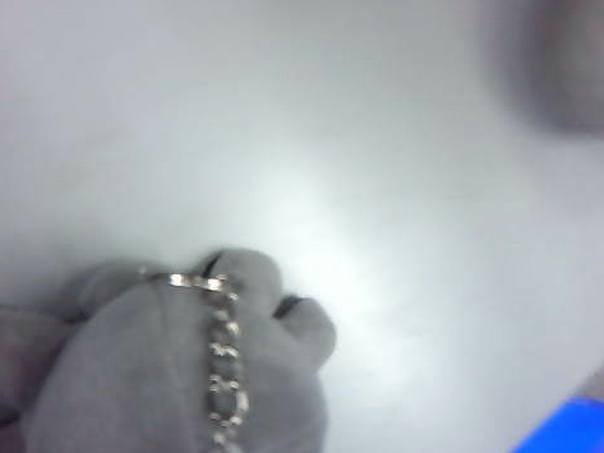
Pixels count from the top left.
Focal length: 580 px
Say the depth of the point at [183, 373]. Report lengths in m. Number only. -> 0.099
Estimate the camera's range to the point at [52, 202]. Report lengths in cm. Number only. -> 14.1
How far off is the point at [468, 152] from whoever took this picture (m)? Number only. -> 0.183
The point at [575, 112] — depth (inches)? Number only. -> 7.8
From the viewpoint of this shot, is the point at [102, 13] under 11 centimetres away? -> nope
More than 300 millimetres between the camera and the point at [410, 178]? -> nope
